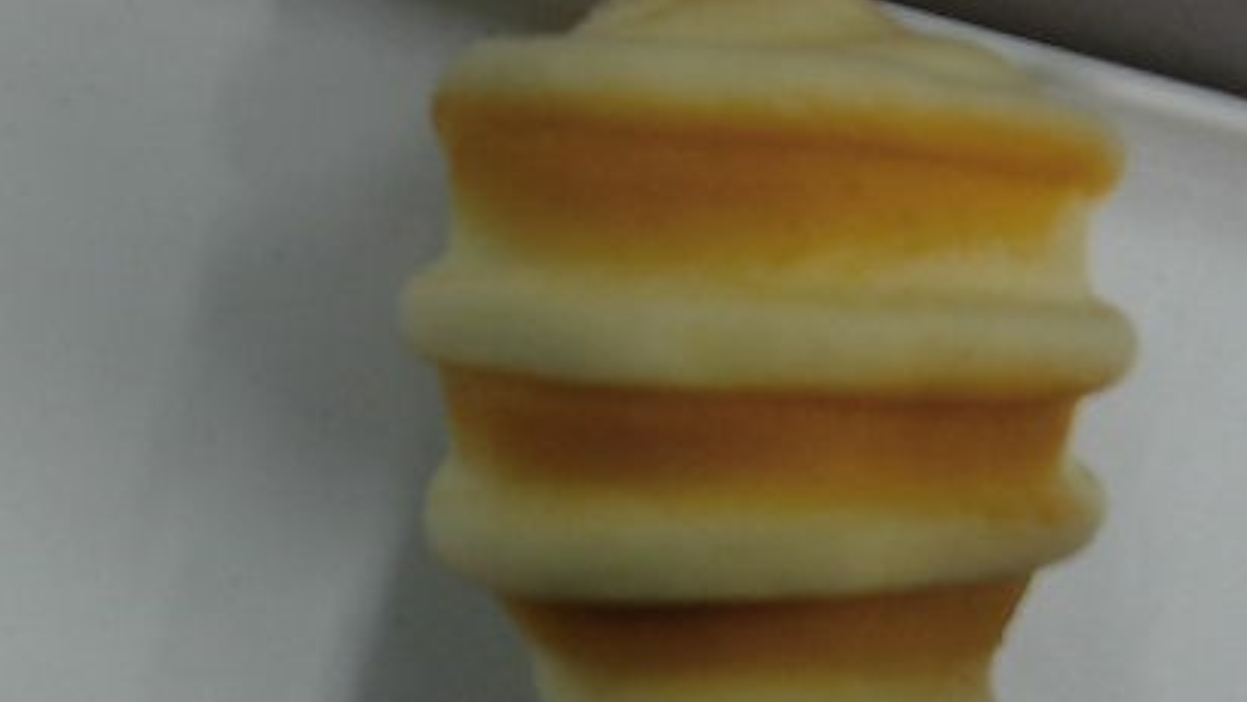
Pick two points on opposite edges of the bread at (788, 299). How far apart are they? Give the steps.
True size ≈ 6.3 cm
Edge pixels: (539, 689), (954, 41)
Size in pixels = √((954 − 539)² + (689 − 41)²) = 769 px
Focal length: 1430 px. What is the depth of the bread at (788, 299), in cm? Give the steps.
Depth = focal length × true size / size in pixels = 1430 × 6.3 / 769 = 11.7 cm
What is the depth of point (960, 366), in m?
0.108
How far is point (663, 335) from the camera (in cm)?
10.6
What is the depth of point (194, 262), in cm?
15.8
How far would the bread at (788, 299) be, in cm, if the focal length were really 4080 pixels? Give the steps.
Depth = focal length × true size / size in pixels = 4080 × 6.3 / 769 = 33.4 cm
